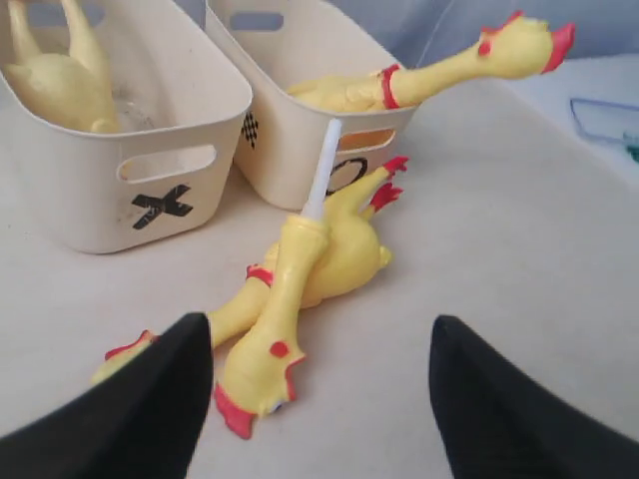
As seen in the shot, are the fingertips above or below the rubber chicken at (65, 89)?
Below

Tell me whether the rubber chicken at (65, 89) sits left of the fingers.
Yep

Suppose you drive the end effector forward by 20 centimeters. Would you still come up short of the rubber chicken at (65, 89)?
Yep

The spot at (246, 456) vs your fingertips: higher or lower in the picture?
Lower

